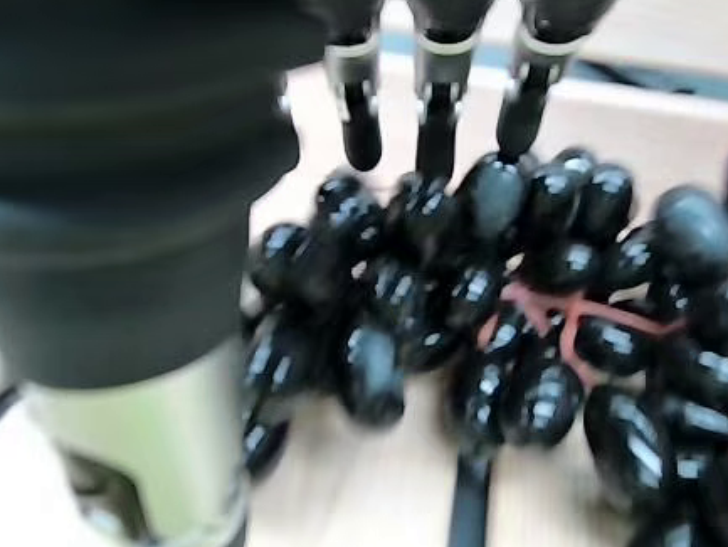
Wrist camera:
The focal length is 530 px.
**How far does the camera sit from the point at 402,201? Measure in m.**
The point at 402,201 sits about 0.148 m away.

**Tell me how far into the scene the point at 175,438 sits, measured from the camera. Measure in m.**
It's about 0.069 m away.

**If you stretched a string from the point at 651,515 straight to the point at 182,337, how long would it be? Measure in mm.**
Approximately 114 mm.

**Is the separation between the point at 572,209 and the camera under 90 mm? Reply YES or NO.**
NO

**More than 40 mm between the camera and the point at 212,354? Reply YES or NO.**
YES

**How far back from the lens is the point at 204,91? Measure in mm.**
50 mm from the camera.

